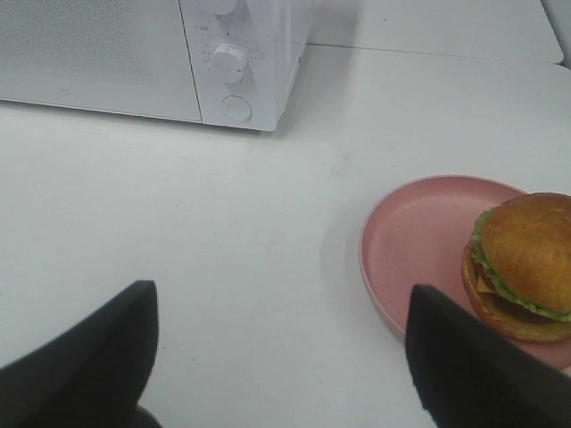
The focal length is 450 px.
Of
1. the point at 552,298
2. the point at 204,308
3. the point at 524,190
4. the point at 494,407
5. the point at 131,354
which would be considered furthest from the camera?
the point at 524,190

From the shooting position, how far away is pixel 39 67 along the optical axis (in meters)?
0.527

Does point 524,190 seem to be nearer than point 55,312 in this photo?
No

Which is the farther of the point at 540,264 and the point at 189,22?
the point at 189,22

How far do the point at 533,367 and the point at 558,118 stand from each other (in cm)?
57.7

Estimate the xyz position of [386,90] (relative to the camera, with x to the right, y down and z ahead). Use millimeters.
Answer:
(136, -145, 606)

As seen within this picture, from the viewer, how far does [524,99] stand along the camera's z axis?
23.07 inches

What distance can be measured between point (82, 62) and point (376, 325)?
16.76 inches

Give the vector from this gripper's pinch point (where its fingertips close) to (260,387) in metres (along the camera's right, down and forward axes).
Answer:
(-0.021, 0.118, 0.232)

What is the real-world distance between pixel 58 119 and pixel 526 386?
620 millimetres

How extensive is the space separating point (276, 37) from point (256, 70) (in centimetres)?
4.0

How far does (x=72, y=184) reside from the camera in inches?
19.84

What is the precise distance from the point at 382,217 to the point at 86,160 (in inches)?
13.68

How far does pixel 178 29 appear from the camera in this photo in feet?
1.503

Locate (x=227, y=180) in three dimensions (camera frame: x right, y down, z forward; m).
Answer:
(-0.066, -0.020, 0.507)

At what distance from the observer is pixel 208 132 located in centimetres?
56.4

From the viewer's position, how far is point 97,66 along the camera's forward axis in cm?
51.2

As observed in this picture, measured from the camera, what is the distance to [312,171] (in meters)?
0.509

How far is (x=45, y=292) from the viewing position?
0.417 metres

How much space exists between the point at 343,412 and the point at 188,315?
15.3cm

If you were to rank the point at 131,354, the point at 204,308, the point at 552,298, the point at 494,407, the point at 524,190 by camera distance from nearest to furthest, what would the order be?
1. the point at 494,407
2. the point at 131,354
3. the point at 552,298
4. the point at 204,308
5. the point at 524,190

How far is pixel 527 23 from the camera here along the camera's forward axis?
71.3 cm

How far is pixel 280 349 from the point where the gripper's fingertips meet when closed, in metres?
0.269

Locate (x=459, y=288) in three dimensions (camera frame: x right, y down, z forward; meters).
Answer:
(0.153, 0.080, 0.397)

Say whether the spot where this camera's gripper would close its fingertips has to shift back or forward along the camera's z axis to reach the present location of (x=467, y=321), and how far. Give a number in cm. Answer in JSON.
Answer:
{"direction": "back", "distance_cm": 2.1}

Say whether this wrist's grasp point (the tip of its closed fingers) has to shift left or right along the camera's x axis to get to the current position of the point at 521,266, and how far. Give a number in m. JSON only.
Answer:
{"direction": "right", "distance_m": 0.168}
